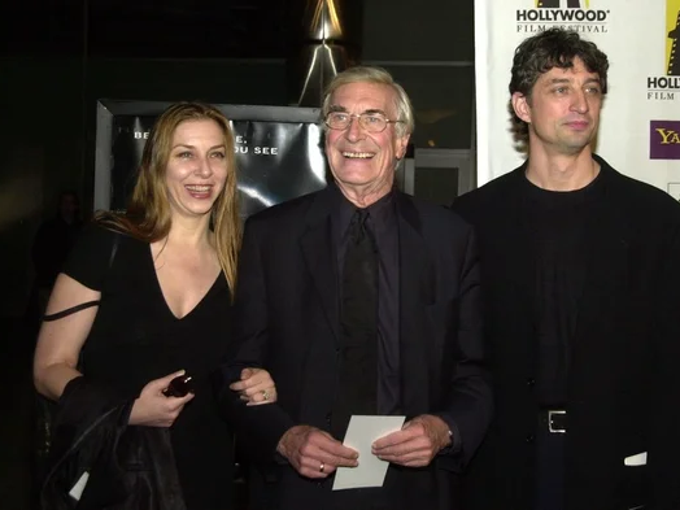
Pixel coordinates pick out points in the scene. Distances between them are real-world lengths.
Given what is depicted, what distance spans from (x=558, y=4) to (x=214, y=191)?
1.79m

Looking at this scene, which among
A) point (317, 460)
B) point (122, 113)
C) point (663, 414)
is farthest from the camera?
point (122, 113)

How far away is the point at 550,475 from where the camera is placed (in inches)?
113

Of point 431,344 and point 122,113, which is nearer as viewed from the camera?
point 431,344

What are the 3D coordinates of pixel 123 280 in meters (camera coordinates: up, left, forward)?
(-0.08, 0.65, 2.78)

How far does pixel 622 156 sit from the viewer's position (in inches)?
151

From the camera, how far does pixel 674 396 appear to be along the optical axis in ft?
9.14

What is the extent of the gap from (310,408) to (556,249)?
37.4 inches

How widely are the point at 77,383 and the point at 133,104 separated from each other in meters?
1.78

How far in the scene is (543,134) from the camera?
2966 mm

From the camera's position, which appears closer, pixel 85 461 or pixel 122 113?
pixel 85 461

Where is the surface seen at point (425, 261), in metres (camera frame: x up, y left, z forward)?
(-0.02, -0.25, 2.66)

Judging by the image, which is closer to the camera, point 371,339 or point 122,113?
point 371,339

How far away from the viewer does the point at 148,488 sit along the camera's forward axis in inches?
105

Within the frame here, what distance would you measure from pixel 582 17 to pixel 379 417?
220 cm

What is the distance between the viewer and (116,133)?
162 inches

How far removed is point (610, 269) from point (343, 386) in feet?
3.03

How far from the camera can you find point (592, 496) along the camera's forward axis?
9.19ft

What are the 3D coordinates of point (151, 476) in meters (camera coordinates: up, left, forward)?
(-0.65, 0.55, 2.66)

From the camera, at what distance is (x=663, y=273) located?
2.81 metres

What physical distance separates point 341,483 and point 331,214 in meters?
0.78

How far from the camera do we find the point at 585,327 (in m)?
2.77

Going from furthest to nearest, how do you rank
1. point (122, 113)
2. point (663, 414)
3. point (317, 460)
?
point (122, 113) > point (663, 414) > point (317, 460)
